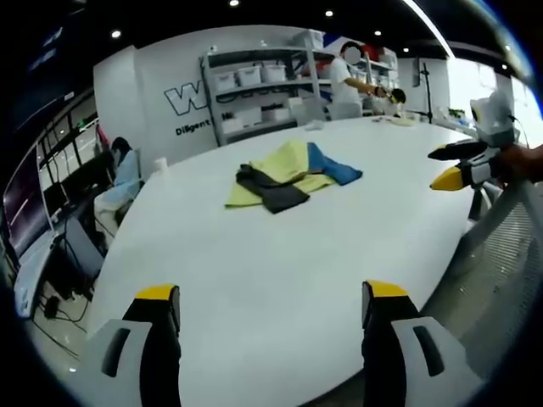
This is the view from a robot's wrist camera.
Of point column 289, row 76 and point column 146, row 211, the camera is farther from point column 289, row 76.
Along the camera's viewing axis, point column 381, row 64 is 2.54 m out.
Between point column 189, row 74 and point column 404, row 87, the one lying at greater depth is point column 404, row 87.
For point column 239, row 128 versus point column 358, row 209, closer to the camera is point column 358, row 209.
The straight-line distance between point column 358, row 209 and point column 146, row 211 is 0.58 m.
